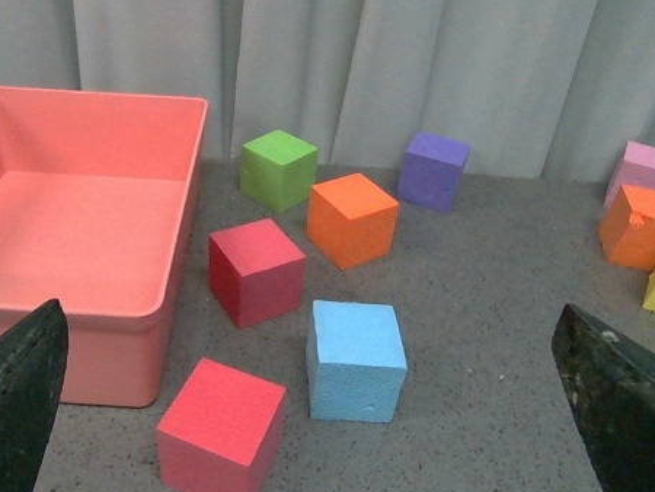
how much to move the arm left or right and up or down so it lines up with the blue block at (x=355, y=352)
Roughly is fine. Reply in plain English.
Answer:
To point right at the blue block at (x=355, y=352), I need to shift 6 centimetres to the right and 20 centimetres down.
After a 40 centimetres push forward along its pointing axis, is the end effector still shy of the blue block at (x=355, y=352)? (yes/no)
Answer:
No
